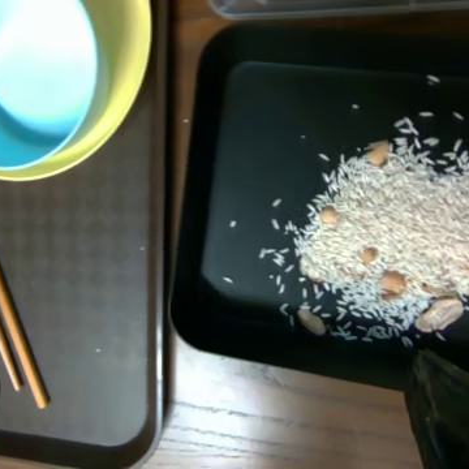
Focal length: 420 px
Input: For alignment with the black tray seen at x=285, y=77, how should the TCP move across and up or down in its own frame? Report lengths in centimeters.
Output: 5.3 right, then 5.0 up
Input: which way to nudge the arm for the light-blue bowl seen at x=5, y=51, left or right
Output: left
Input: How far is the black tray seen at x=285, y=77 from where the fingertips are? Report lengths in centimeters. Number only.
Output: 21.6
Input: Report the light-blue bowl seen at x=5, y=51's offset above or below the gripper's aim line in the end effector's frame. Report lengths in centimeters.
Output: 6.5 up
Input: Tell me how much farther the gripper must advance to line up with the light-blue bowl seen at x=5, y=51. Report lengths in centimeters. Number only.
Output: 24.1
